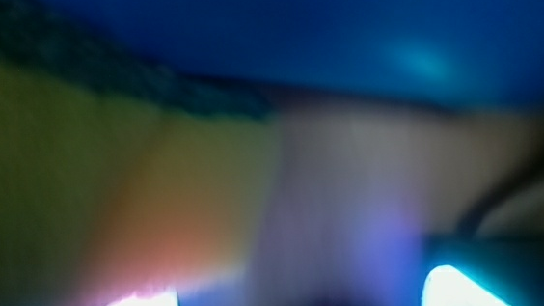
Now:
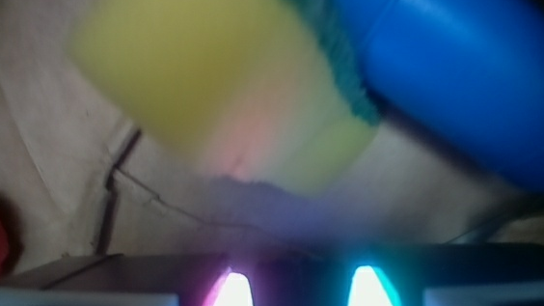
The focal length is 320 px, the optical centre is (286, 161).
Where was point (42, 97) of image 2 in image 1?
out of view
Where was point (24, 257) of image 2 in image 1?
out of view
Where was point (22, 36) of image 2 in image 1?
out of view
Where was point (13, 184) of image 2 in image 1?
out of view
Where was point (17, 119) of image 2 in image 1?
out of view
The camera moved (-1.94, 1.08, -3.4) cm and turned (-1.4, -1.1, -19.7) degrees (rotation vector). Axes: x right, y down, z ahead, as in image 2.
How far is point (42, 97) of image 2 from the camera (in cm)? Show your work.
In image 1: out of view, so can't triangulate
Depth by eye ≈ 8.2 cm
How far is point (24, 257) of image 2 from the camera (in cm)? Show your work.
In image 1: out of view, so can't triangulate
Depth by eye ≈ 8.7 cm
